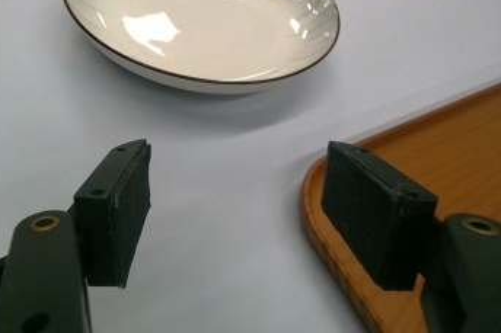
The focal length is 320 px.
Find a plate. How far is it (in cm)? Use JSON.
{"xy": [208, 38], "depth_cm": 22.8}
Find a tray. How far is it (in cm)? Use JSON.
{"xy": [449, 147], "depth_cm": 20.3}
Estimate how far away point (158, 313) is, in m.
0.128
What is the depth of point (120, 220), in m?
0.075
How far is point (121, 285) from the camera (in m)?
0.076
